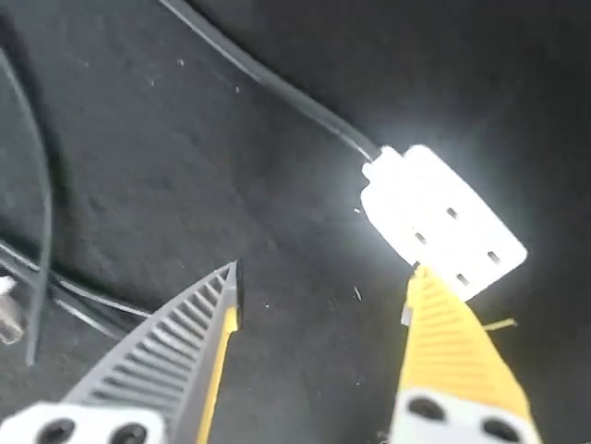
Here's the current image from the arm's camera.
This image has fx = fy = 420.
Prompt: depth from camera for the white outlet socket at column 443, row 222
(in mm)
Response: 142 millimeters

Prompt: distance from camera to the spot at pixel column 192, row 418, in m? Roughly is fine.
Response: 0.08 meters

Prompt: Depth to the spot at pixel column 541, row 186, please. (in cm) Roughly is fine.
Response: 14 centimeters

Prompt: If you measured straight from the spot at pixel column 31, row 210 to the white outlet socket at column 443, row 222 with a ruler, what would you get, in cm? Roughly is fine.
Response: 14 centimeters

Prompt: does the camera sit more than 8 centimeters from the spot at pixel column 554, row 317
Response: yes

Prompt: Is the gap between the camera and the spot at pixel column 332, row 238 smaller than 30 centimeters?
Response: yes

